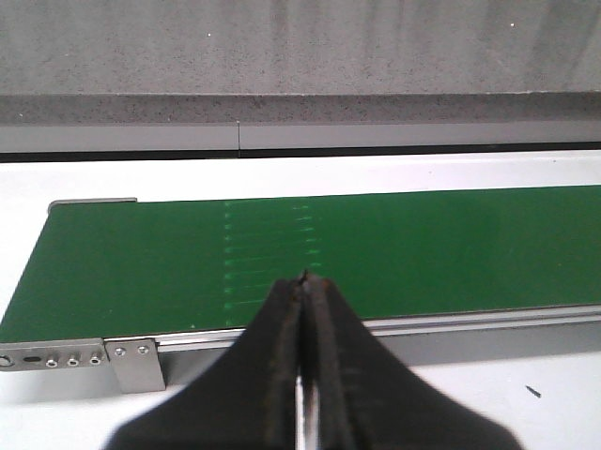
how far away is point (x=470, y=391) from the camera in this shot
Options: 241 mm | 954 mm | 381 mm | 603 mm
381 mm
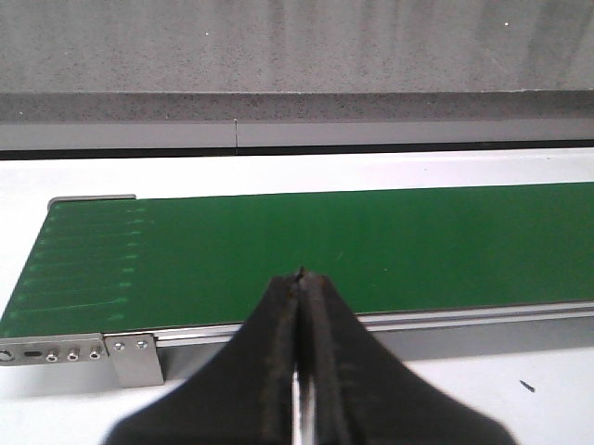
how far away is point (x=304, y=95) from the camera in this shot
Options: 139 mm | 281 mm | 565 mm | 1139 mm
565 mm
